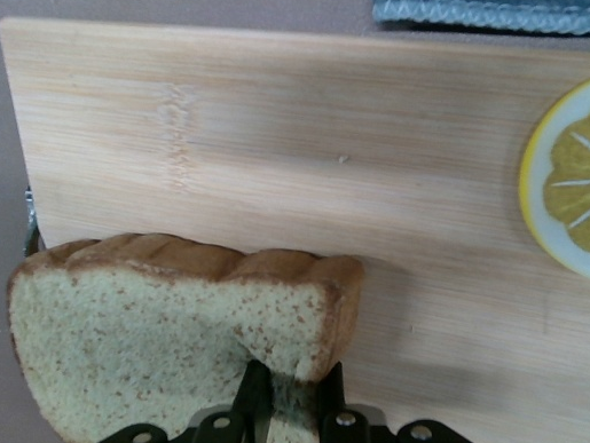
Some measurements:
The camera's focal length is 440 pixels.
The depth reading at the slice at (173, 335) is 15.6 centimetres.
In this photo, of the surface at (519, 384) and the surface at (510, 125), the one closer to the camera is the surface at (510, 125).
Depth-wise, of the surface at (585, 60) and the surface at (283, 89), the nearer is the surface at (585, 60).
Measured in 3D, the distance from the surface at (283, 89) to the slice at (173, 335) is 9.1 centimetres.
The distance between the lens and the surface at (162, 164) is 15.7 centimetres.
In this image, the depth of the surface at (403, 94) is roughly 12.2 centimetres.
